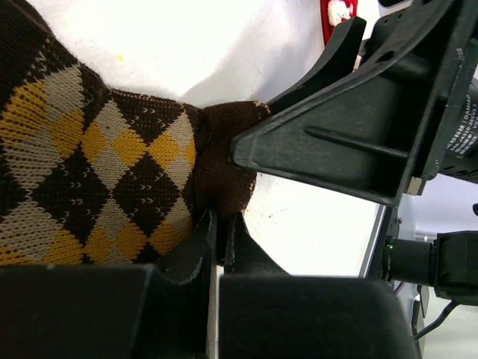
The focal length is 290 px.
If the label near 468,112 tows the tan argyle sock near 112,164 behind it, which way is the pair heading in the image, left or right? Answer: right
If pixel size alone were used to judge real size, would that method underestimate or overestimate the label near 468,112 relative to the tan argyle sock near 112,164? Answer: underestimate
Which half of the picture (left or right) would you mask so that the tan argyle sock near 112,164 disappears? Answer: left
